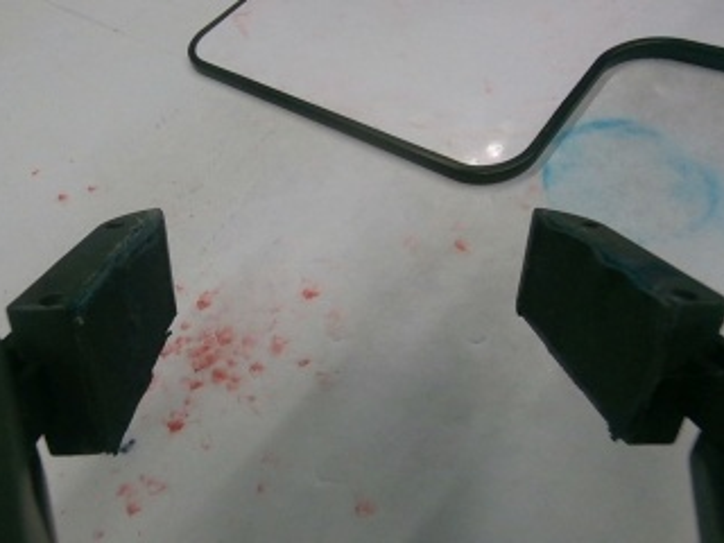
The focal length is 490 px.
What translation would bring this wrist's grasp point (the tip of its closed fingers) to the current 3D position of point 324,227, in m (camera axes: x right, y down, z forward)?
(-0.008, -0.009, 0.047)

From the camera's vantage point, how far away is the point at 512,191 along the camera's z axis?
0.153 metres

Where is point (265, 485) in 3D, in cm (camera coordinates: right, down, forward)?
(-2.3, 5.1, 11.6)

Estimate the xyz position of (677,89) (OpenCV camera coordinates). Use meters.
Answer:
(0.102, -0.059, 0.167)

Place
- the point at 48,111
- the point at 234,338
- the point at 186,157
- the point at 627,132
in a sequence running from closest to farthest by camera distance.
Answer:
the point at 234,338 < the point at 627,132 < the point at 186,157 < the point at 48,111

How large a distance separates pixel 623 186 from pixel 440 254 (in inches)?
2.25

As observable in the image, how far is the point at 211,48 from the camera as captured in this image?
0.213 meters

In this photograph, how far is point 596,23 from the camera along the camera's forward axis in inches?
7.27

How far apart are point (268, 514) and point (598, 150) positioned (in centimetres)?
14.1

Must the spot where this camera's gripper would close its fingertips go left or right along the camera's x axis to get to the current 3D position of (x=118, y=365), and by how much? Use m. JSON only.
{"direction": "left", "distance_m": 0.037}

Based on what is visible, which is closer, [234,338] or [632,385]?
[632,385]

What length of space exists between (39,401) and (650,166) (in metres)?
0.165

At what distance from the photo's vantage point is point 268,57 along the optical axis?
20.2cm

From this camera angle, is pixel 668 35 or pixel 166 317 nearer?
pixel 166 317

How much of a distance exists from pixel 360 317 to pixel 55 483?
0.299 ft

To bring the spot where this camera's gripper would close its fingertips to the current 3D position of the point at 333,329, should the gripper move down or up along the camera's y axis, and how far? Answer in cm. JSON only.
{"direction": "down", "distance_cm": 2.0}

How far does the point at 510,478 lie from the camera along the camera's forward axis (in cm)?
11.1

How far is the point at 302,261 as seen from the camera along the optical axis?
14.9cm

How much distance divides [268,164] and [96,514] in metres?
0.118

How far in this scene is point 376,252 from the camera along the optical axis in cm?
14.8

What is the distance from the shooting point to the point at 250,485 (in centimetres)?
11.6

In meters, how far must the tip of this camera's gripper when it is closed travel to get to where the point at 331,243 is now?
0.044

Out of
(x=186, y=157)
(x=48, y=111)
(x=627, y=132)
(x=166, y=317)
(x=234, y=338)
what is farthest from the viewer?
(x=48, y=111)

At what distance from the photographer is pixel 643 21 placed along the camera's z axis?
0.596ft

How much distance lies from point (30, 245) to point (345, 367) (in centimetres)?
12.6

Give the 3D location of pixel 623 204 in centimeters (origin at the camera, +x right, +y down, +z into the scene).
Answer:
(7.4, -1.9, 14.6)
